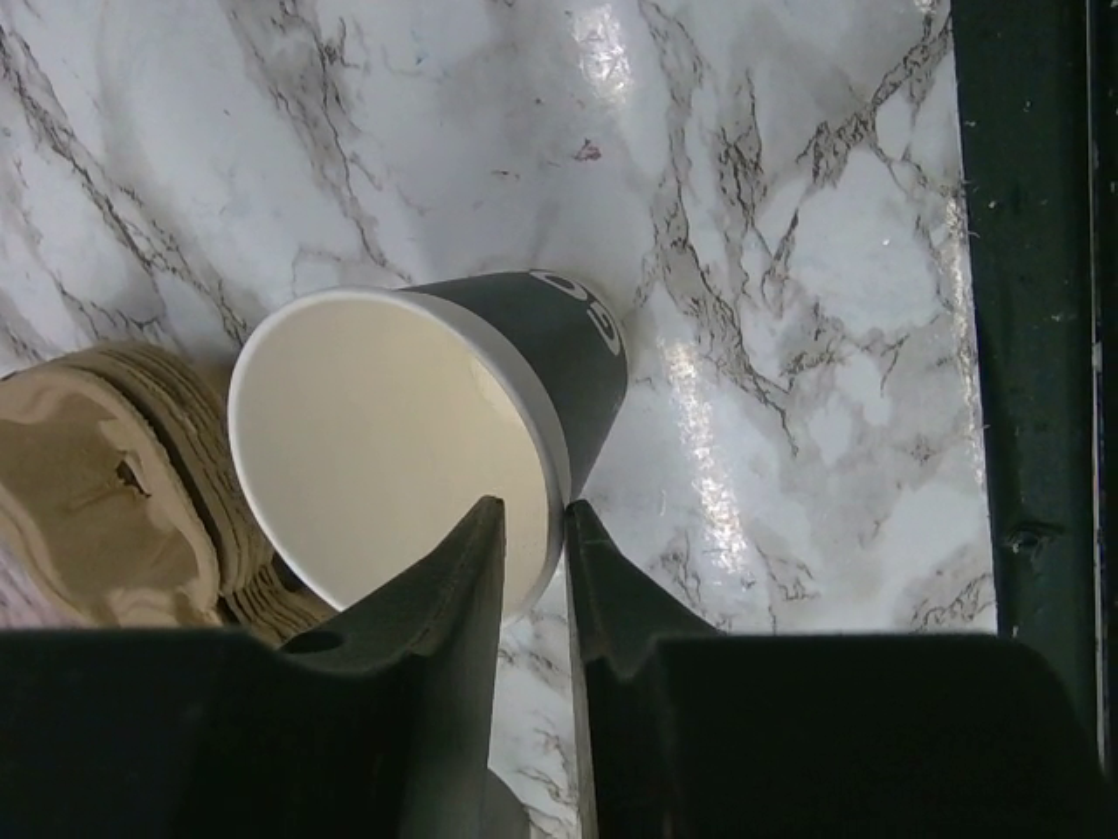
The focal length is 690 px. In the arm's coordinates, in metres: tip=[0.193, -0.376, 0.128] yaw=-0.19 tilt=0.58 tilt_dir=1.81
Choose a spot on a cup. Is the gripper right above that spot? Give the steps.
Cup: pixel (404, 439)
Where the gripper would land: (616, 395)
Gap right in the image ≈ -0.049 m
Gap up in the image ≈ 0.000 m
Image right, in the arm's axes = (cos(yaw), sin(yaw)) = (cos(-0.19), sin(-0.19)) = (0.982, -0.189)
Image up, in the arm's axes = (-sin(yaw), cos(yaw)) = (0.189, 0.982)
Move = gap right × image right + gap up × image up = -0.049 × (0.982, -0.189) + 0.000 × (0.189, 0.982) = (-0.048, 0.009) m
New position = tip + move = (0.193, -0.376) + (-0.048, 0.009) = (0.145, -0.367) m
Distance to move = √((-0.048)² + 0.009²) = 0.049 m
Lined up (within 0.02 m)? 0.049 ≥ 0.02, so no
